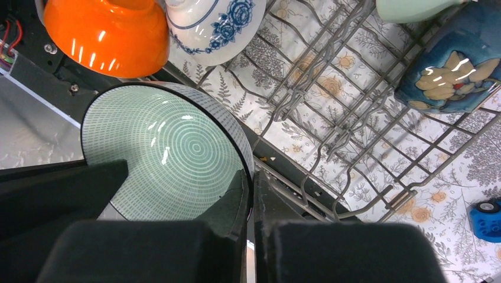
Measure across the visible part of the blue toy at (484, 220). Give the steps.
Physical size ≈ 6.2 cm
Endpoints: (484, 201), (484, 240)
Apparent size = 240 − 201 = 39 px
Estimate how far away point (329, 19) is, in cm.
31.6
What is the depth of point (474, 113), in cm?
34.9
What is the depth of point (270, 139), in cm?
37.3
